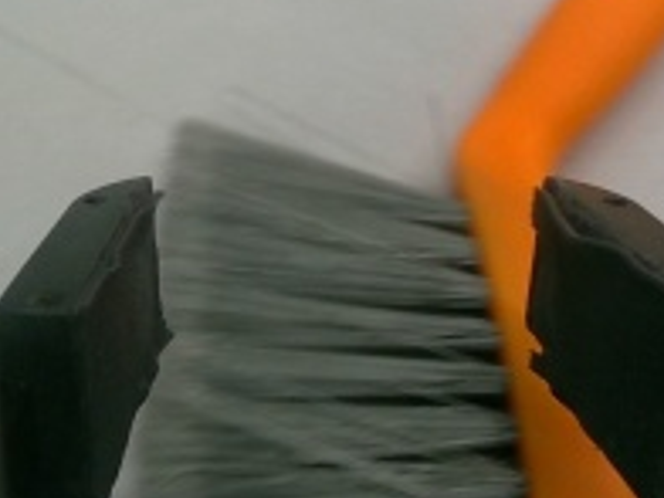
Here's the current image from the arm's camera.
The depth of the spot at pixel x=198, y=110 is 174 mm.
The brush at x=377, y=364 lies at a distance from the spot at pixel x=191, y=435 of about 35 mm.
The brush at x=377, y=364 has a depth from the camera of 136 mm.
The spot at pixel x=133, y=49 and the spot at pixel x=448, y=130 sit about 83 mm from each other.
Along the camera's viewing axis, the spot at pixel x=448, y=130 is 167 mm out.
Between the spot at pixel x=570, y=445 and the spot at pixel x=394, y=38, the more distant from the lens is the spot at pixel x=394, y=38.
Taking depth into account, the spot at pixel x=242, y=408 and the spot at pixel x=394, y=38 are 98 mm apart.
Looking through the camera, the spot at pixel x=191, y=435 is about 130 mm away.
